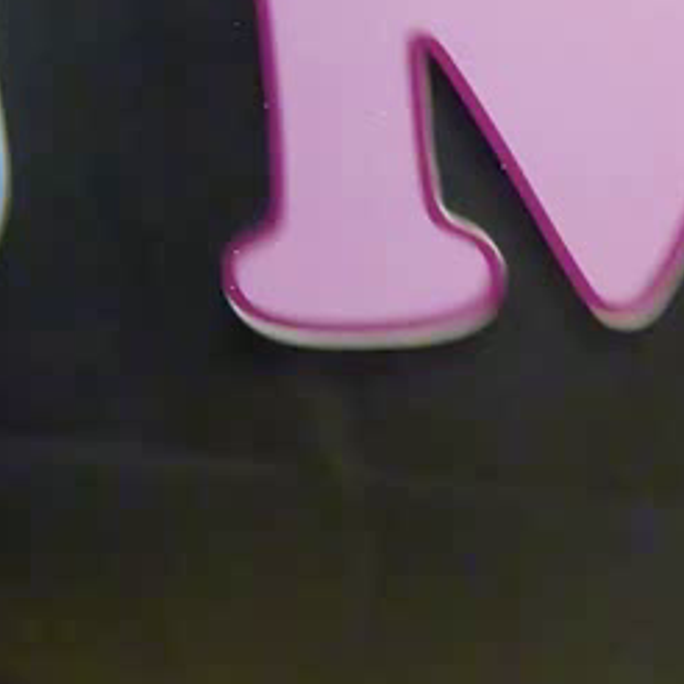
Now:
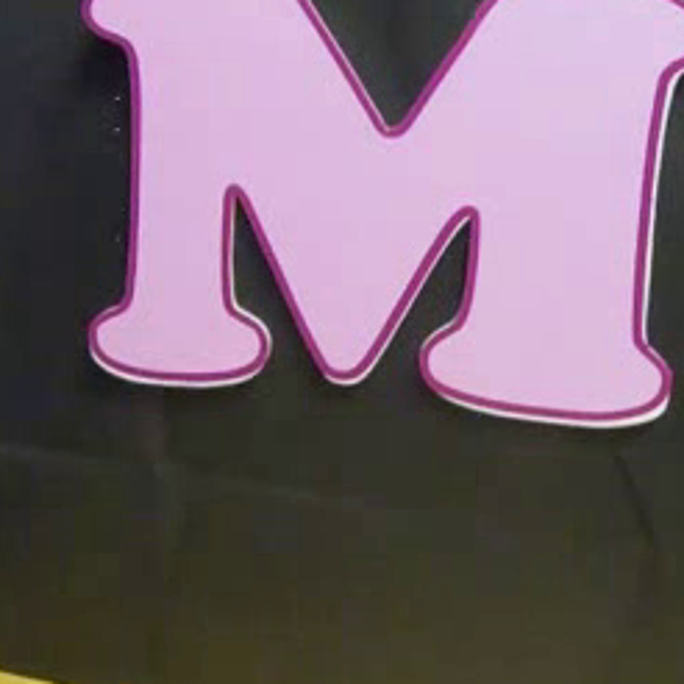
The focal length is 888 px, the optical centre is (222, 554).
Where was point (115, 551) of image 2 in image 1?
[291, 591]
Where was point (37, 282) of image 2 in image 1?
[146, 208]
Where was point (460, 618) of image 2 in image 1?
out of view
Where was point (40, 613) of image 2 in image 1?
[191, 674]
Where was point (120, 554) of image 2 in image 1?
[299, 595]
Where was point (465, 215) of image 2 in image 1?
out of view
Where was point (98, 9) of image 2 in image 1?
out of view
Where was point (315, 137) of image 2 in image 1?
out of view
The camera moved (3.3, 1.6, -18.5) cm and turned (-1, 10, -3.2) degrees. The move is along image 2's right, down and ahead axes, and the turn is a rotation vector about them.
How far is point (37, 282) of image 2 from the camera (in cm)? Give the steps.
Match in image 1: (146, 208)
Lens distortion: too large to triangulate
Depth ~ 53.1 cm
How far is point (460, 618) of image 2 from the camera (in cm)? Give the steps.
Match in image 1: out of view, so can't triangulate
Depth ~ 59.5 cm
